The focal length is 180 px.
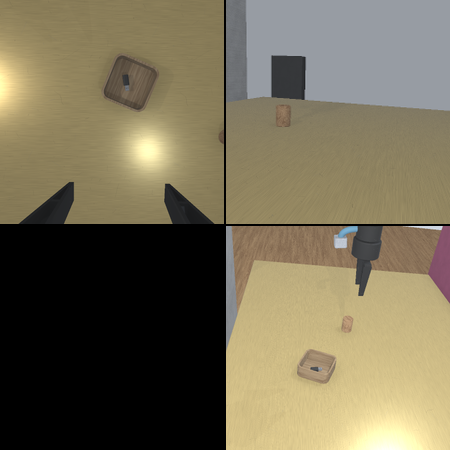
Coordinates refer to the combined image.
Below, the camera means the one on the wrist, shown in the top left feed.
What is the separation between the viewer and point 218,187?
0.421 m

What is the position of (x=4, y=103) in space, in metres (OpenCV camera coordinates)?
(-0.243, -0.020, 0.418)

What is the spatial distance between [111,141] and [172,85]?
194 mm

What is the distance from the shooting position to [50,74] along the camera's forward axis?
1.335 ft

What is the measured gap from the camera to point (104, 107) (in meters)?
0.410

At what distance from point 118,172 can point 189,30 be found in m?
0.364

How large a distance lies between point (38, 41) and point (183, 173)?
0.452 m

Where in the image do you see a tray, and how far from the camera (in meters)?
(137, 80), 0.397 meters

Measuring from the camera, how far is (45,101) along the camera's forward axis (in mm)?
414

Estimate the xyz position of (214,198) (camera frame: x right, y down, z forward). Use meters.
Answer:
(0.253, 0.214, 0.424)

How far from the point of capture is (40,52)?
0.402m

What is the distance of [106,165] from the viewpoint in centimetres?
42.5

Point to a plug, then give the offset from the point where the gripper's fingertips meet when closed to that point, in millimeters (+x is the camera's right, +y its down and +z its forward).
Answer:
[126, 82], offset (27, -117, 272)

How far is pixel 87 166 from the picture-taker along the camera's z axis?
0.427 metres

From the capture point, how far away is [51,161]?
1.408 ft

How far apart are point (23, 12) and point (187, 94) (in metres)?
0.404
